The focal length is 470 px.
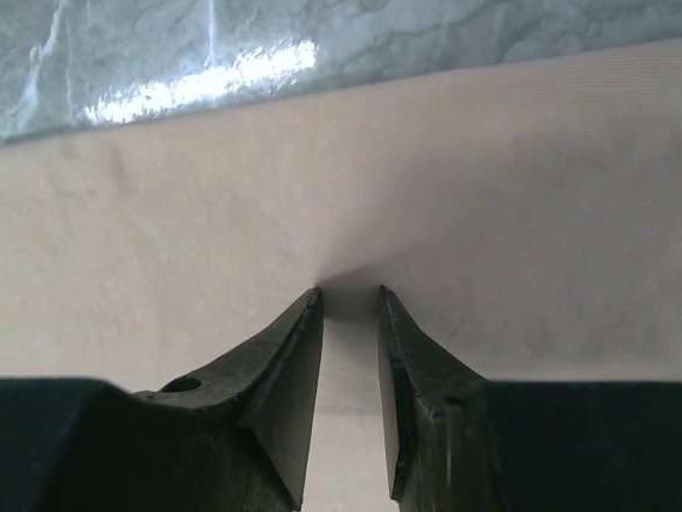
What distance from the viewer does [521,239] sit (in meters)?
0.137

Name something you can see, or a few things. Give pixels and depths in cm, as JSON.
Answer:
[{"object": "cloth", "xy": [511, 199], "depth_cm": 13.2}]

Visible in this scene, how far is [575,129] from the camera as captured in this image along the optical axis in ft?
0.401

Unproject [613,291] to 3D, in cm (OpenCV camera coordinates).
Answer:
(8.3, 1.1, 13.8)

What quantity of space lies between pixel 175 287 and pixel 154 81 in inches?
2.64

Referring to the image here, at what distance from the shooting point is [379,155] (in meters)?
0.134

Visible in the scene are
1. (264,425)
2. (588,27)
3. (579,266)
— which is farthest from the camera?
(579,266)

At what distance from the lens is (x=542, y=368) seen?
0.153 metres

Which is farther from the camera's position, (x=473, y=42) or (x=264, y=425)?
(x=473, y=42)

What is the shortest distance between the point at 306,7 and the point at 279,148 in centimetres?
3.9

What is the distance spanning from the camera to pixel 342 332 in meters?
0.159

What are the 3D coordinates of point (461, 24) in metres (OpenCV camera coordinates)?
(0.031, -0.060, 0.118)

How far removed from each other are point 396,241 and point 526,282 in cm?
4.2

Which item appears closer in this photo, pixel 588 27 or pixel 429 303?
pixel 588 27

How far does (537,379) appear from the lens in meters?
0.154

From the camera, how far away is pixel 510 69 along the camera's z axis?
0.392 ft

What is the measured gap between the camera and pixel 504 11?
115 mm

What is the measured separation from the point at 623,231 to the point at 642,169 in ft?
0.060
